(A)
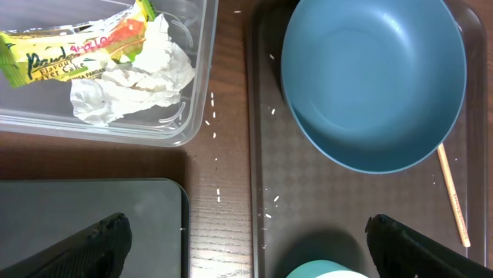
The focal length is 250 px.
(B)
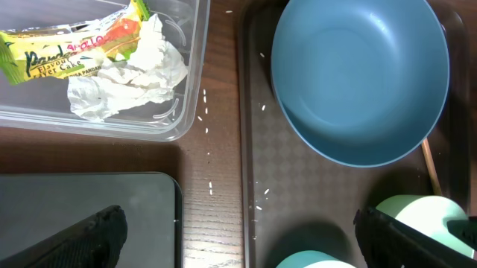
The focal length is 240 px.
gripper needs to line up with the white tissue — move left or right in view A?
Left.
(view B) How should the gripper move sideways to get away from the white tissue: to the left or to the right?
Right.
